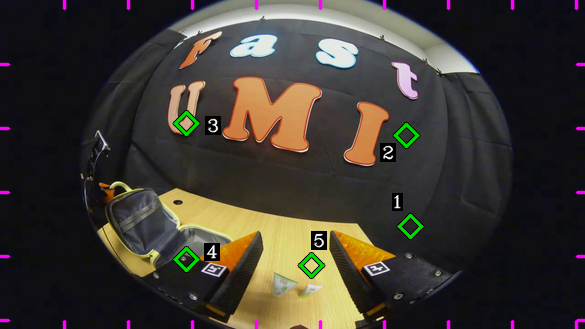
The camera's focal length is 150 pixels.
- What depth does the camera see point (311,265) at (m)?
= 0.419
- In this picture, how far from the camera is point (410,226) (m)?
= 0.656
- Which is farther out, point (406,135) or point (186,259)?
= point (406,135)
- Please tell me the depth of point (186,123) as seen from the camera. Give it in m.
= 0.530
